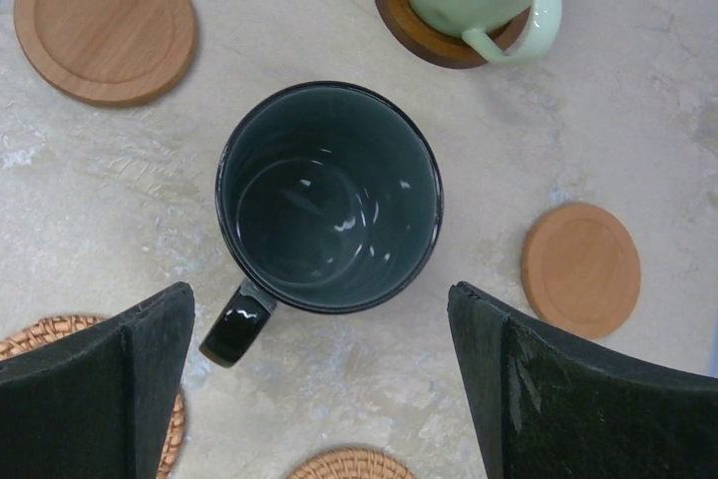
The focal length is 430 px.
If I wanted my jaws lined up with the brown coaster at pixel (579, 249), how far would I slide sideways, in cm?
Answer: right by 17
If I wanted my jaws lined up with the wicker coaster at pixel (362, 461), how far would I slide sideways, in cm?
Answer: right by 2
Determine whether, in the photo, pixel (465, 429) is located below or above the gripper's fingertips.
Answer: Below.
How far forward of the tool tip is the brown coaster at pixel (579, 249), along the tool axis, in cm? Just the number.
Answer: 9
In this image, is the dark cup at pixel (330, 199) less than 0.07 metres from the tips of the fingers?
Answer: No.
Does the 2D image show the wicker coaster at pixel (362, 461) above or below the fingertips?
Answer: Below.
